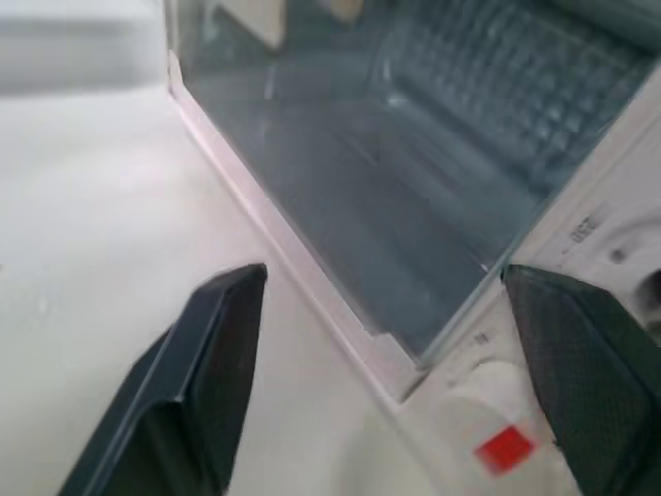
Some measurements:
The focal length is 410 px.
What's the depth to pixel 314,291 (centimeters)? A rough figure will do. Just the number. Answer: 22
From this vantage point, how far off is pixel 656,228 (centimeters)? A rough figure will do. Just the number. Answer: 9
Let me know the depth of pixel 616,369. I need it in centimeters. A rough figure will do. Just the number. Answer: 6
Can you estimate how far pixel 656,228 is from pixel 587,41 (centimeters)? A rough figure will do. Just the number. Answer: 24
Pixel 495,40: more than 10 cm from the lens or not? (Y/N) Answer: Y
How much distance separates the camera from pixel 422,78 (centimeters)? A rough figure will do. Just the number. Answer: 36
